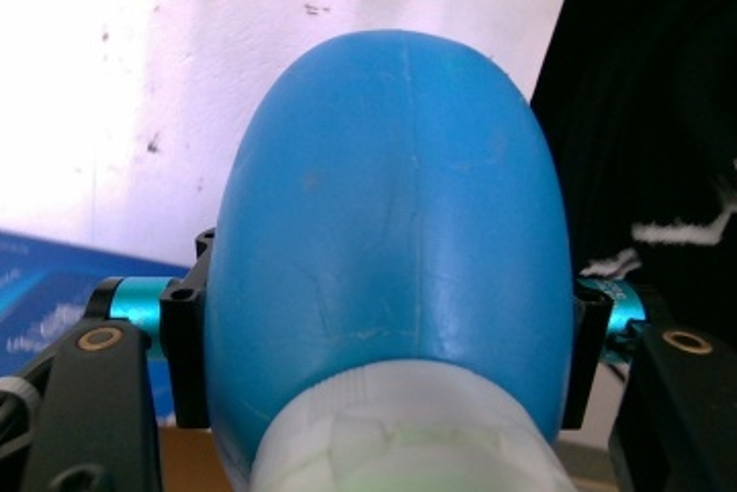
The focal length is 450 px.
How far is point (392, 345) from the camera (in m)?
0.065
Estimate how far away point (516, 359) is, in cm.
6.8
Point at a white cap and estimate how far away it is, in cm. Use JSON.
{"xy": [404, 441], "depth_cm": 5.2}
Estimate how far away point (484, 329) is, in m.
0.067
